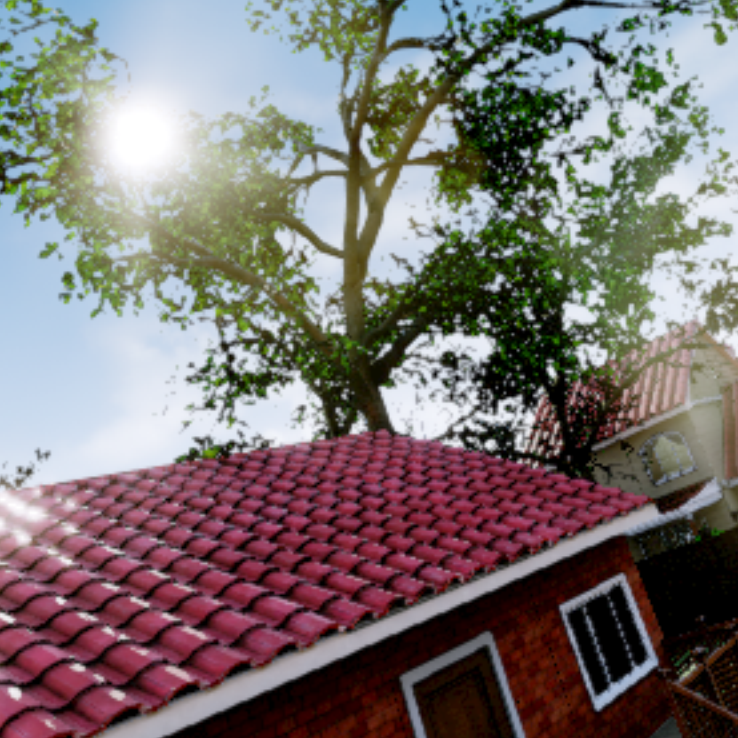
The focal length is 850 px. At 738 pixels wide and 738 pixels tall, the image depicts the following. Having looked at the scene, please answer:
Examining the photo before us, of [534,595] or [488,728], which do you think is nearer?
[488,728]

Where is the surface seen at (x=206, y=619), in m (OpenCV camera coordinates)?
(-1.53, 2.38, 9.79)

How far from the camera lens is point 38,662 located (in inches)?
344

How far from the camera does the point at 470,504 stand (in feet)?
45.6

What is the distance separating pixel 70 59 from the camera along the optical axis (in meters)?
16.6

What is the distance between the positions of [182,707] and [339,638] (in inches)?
72.1

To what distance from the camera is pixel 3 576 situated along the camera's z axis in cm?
1054

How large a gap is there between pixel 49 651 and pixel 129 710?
3.34ft

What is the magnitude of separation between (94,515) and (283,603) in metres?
3.75

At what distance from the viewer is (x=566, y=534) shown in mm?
13429

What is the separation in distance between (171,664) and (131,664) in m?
0.35

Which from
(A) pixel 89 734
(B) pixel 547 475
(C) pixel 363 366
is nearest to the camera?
(A) pixel 89 734

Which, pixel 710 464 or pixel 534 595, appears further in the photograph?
pixel 710 464

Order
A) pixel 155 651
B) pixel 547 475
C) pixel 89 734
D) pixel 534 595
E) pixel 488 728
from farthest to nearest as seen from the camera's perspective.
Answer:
pixel 547 475 → pixel 534 595 → pixel 488 728 → pixel 155 651 → pixel 89 734

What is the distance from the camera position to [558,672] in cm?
1268

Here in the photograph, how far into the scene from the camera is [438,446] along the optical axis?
17774 mm

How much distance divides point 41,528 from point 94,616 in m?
2.66

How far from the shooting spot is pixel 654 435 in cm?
3253

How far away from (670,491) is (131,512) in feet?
79.9

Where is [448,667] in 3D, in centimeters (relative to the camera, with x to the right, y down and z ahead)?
(111, 349, 1145)

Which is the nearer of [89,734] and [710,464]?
[89,734]

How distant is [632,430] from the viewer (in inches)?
1284

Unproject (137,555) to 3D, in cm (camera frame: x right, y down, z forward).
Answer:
(-264, 205, 1152)
